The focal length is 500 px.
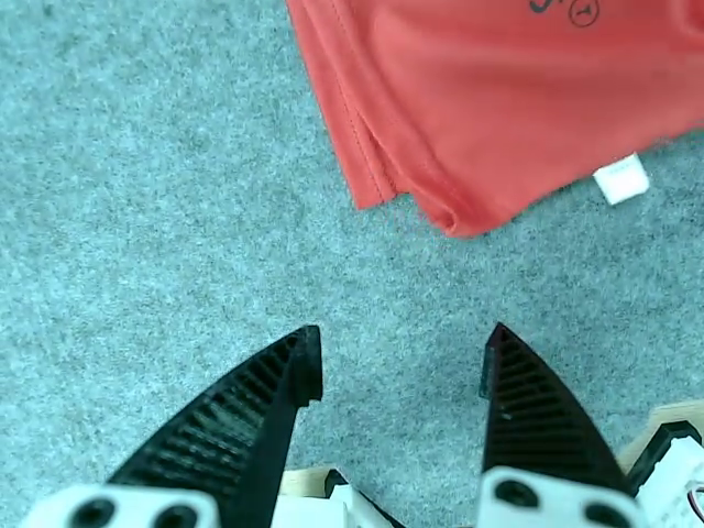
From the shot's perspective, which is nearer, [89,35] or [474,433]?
[89,35]

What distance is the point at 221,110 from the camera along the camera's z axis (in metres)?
0.21

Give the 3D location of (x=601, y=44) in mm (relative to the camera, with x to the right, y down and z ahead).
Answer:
(102, -84, 196)

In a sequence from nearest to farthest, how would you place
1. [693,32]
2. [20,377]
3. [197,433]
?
[197,433] → [693,32] → [20,377]

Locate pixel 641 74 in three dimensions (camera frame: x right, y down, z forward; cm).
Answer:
(12.1, -7.3, 20.0)

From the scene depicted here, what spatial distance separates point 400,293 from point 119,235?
12.8 centimetres

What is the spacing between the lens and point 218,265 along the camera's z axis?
22.6 centimetres

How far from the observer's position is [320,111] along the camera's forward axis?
20.5cm

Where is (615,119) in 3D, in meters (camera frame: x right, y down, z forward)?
(0.113, -0.057, 0.205)

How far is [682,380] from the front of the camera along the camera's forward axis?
24.2cm

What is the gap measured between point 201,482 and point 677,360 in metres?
0.24

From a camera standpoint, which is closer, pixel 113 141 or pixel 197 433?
pixel 197 433

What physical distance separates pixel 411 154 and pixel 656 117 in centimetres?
10.0

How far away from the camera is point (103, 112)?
0.677 feet

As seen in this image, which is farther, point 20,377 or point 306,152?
point 20,377

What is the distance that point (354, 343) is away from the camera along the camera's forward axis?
0.24 m

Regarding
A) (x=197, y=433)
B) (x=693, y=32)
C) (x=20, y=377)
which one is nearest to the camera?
(x=197, y=433)

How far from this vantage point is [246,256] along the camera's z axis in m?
0.23

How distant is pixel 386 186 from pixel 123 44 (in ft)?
0.39

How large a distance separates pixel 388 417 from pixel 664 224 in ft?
0.50

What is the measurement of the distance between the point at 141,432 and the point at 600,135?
25.0 cm

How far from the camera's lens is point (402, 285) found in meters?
0.23

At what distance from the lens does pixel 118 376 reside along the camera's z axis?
0.24 meters
